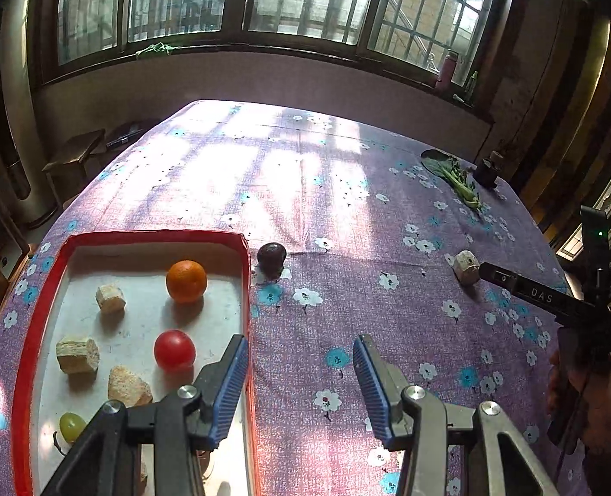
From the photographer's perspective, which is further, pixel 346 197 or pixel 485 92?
pixel 485 92

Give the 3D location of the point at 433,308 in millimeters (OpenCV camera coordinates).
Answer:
(138, 63, 258)

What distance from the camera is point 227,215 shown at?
0.30 metres

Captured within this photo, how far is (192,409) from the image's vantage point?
0.220 ft

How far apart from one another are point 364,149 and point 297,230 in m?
0.30

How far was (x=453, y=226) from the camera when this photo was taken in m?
0.37

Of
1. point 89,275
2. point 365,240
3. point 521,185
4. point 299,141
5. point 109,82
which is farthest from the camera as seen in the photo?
point 521,185

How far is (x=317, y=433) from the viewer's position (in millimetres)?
158

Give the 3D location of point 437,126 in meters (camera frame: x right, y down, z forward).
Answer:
(0.670, -0.631, 1.137)

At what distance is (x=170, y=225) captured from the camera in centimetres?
27.2

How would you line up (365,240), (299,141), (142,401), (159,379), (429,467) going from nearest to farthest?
(429,467)
(142,401)
(159,379)
(365,240)
(299,141)

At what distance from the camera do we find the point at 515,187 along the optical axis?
1.15 m

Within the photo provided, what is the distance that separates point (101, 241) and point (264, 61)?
1113 mm

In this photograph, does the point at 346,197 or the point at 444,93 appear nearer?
the point at 346,197

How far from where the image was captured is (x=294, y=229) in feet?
0.97

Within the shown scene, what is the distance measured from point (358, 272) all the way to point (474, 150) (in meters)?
1.41

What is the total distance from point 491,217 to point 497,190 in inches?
7.69

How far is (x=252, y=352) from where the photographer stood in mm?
197

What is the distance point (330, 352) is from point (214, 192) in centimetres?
24.0

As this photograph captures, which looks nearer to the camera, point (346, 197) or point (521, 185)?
point (346, 197)

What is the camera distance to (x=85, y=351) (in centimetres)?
13.8

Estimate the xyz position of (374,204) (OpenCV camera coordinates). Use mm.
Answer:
(99, -63, 367)

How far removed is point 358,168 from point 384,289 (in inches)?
9.78
